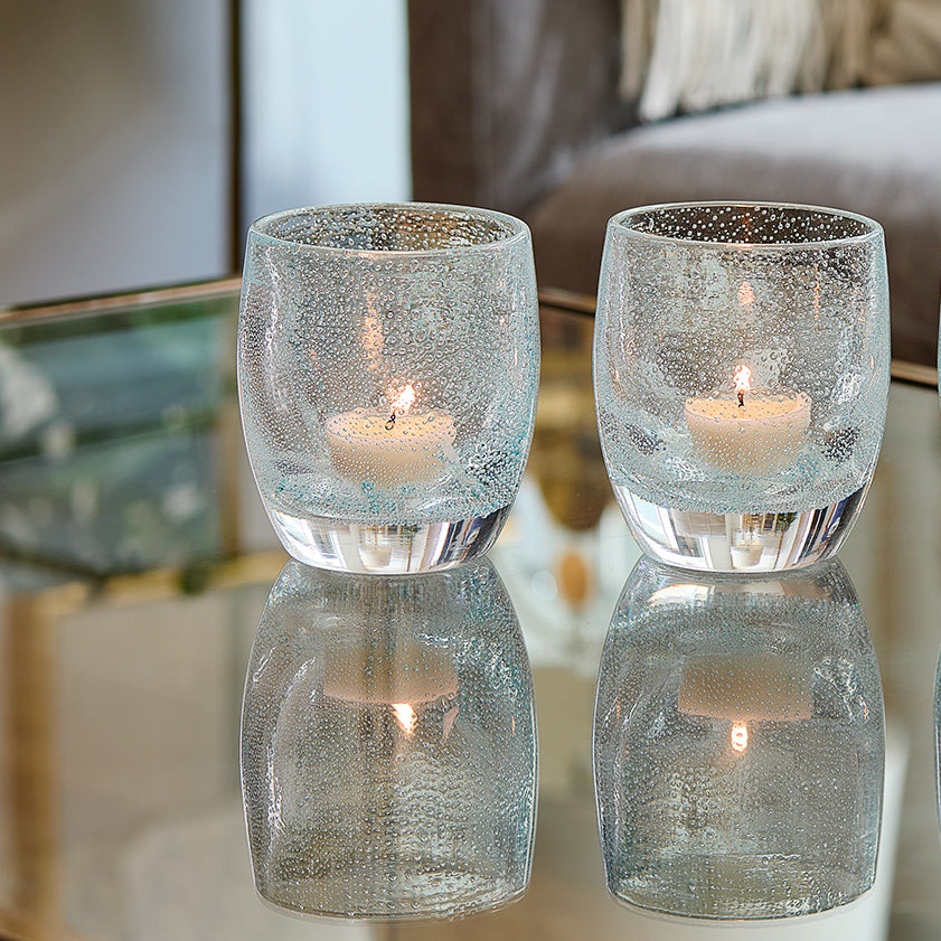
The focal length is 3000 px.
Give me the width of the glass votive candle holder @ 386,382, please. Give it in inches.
About 3.0 in
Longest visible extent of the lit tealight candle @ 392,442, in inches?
About 1.3 in
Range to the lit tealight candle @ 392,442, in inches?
About 30.8 in
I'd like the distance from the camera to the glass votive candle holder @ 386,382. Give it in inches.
About 30.7 in
